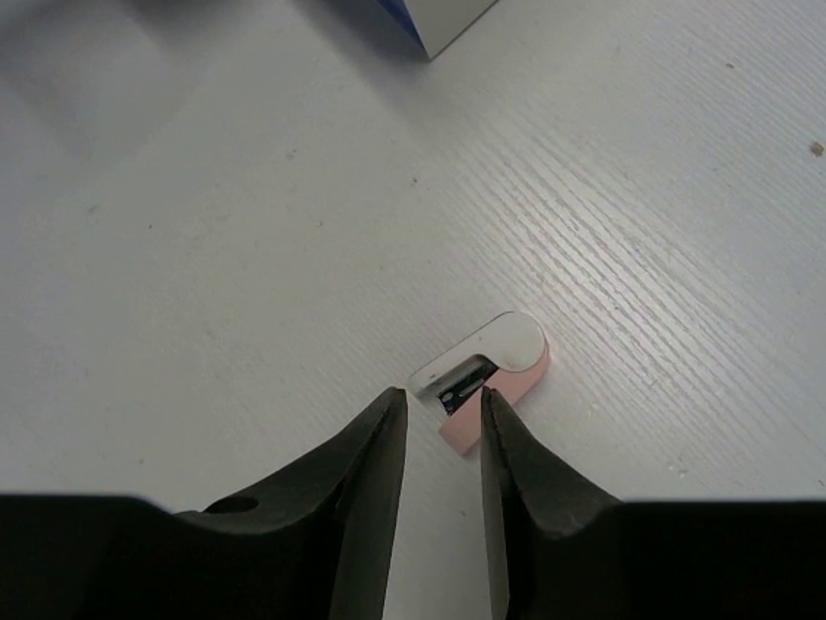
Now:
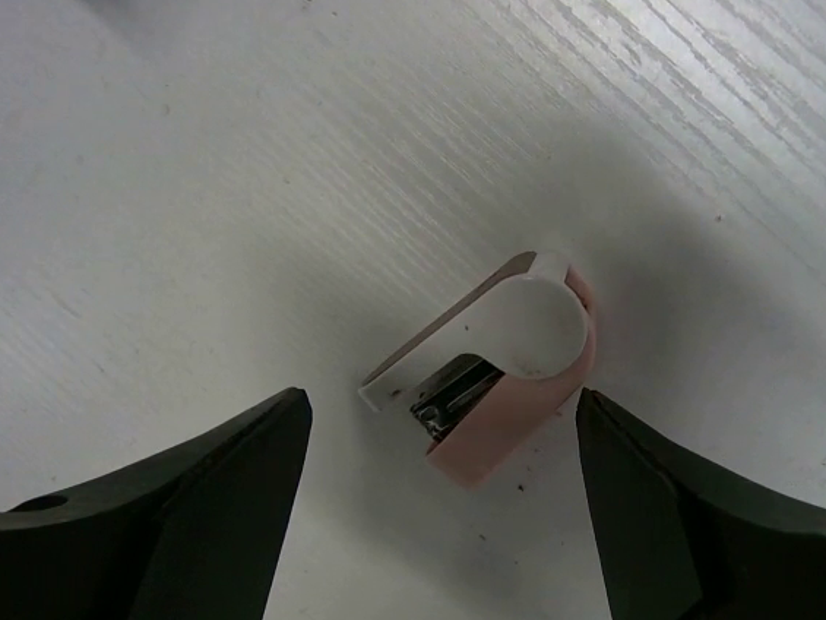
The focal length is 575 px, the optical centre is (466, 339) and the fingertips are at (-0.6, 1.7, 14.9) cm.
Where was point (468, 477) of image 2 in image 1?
[462, 449]
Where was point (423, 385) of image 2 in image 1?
[449, 375]
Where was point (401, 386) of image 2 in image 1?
[437, 372]
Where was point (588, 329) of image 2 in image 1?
[545, 343]
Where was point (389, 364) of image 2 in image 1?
[431, 360]
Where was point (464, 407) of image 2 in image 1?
[467, 394]
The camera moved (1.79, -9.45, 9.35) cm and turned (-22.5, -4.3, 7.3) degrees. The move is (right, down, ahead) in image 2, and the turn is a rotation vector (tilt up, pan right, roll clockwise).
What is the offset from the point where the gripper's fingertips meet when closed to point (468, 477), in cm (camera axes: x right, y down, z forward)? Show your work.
In image 1: (462, 449)
Lens distortion: small
Without the rotation = (462, 449) rotated by (22.5, 4.3, -7.3) degrees = (505, 218)
Shift in y = 218 − 477 = -259 px
Pixels from centre = 218 − 339 = -121 px
Depth = (focal length × move down − pixels from centre × move ahead) / shift = (575 × (-9.45) − (-121) × 9.35) / (-259) = (-5433.75 − (-1131.35)) / (-259) = -4302.4 / (-259) = 16.6 cm
Right of the camera = (x − centre x) × depth / focal length = (468 − 466) × 16.6 / 575 = 0.1 cm
Down from the camera = (y − centre y) × depth / focal length = (477 − 339) × 16.6 / 575 = 4.0 cm
From the fingertips = (right, down, depth) − fingertips = (0.1, 4.0, 16.6) − (-0.6, 1.7, 14.9) = (0.7, 2.3, 1.7) cm
Is that point where the fingertips would close? no
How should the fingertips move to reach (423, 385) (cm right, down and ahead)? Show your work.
In image 1: (449, 375)
Lens distortion: small
Without the rotation = (449, 375) rotated by (22.5, 4.3, -7.3) degrees = (483, 142)
Shift in y = 142 − 385 = -243 px
Pixels from centre = 142 − 339 = -197 px
Depth = (focal length × move down − pixels from centre × move ahead) / shift = (575 × (-9.45) − (-197) × 9.35) / (-243) = (-5433.75 − (-1841.95)) / (-243) = -3591.8 / (-243) = 14.8 cm
Right of the camera = (x − centre x) × depth / focal length = (423 − 466) × 14.8 / 575 = -1.1 cm
Down from the camera = (y − centre y) × depth / focal length = (385 − 339) × 14.8 / 575 = 1.2 cm
From the fingertips = (right, down, depth) − fingertips = (-1.1, 1.2, 14.8) − (-0.6, 1.7, 14.9) = (-0.5, -0.5, -0.1) cm
Is that point where the fingertips would close? yes
